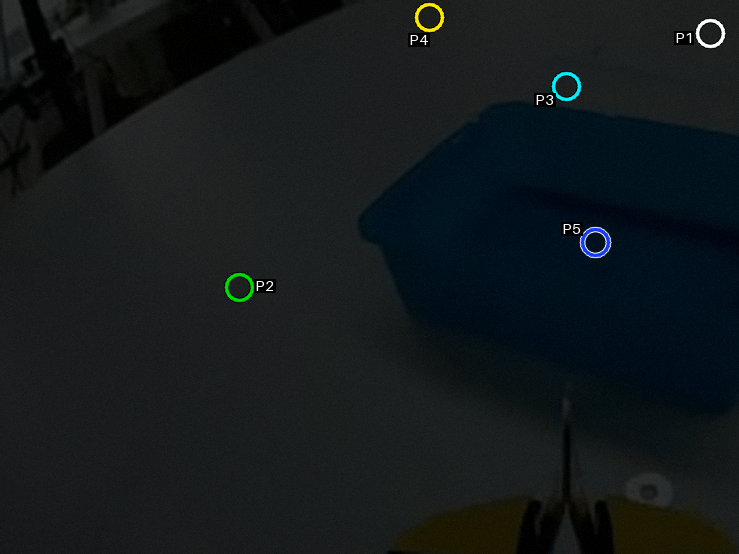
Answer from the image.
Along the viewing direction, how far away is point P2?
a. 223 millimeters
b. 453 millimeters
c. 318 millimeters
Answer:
c.
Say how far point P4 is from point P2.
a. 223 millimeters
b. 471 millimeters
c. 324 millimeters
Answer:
b.
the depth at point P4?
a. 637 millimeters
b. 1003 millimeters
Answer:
a.
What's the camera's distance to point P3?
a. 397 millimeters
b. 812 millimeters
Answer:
a.
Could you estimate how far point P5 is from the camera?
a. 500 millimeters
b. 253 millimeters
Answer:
b.
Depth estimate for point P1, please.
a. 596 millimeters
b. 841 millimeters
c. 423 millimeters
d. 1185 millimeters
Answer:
c.
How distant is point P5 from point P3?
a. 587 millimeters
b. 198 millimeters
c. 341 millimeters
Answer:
b.
